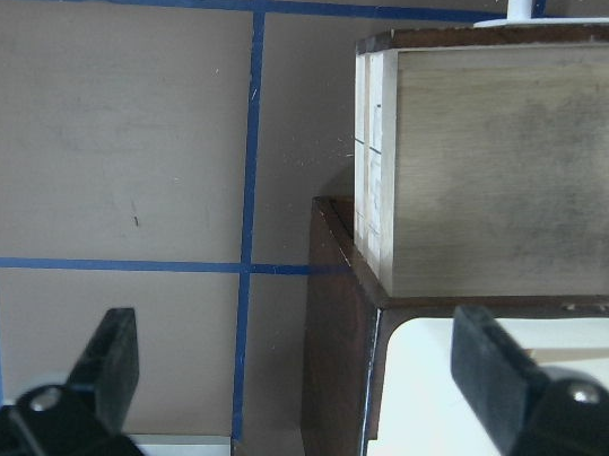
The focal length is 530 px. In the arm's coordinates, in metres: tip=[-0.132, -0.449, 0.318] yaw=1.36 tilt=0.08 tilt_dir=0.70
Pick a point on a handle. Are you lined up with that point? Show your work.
Handle: at (520, 10)
Spot straight below the gripper: (253, 137)
Error right in the picture ≈ 0.145 m
Error up in the picture ≈ 0.093 m
Picture right, in the arm's axes = (cos(yaw), sin(yaw)) = (cos(1.36), sin(1.36)) = (0.209, 0.978)
Picture up, in the arm's axes = (-sin(yaw), cos(yaw)) = (-0.978, 0.209)
Move = error right × picture right + error up × picture up = 0.145 × (0.209, 0.978) + 0.093 × (-0.978, 0.209) = (-0.061, 0.161) m
New position = tip + move = (-0.132, -0.449) + (-0.061, 0.161) = (-0.193, -0.288) m
Length of the move = √((-0.061)² + 0.161²) = 0.172 m
Lined up (within 0.02 m)? 0.172 ≥ 0.02, so no
